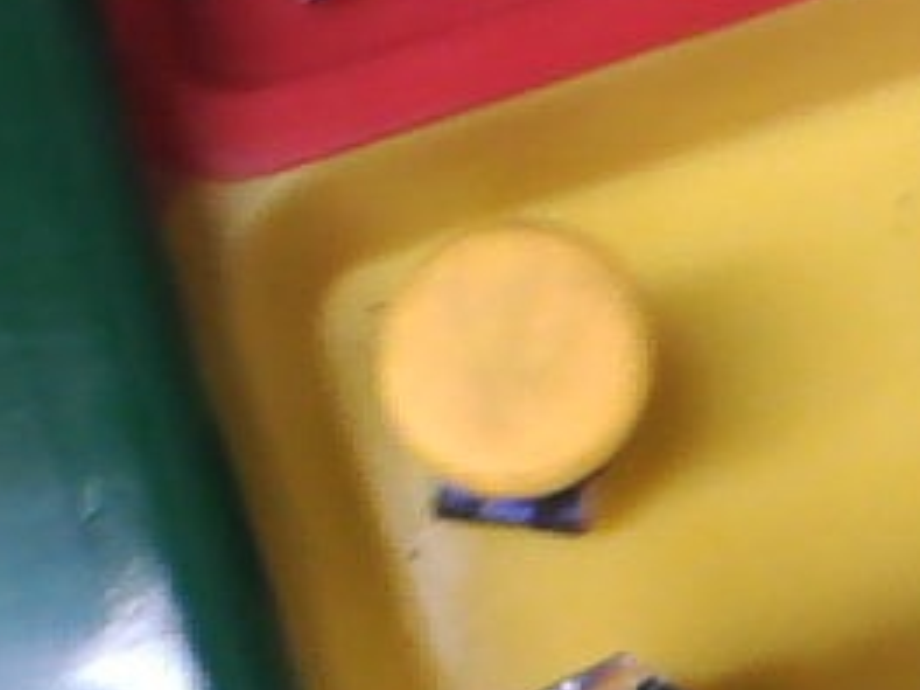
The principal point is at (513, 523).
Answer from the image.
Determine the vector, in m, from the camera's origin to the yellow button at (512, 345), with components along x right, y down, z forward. 0.000, -0.025, 0.237
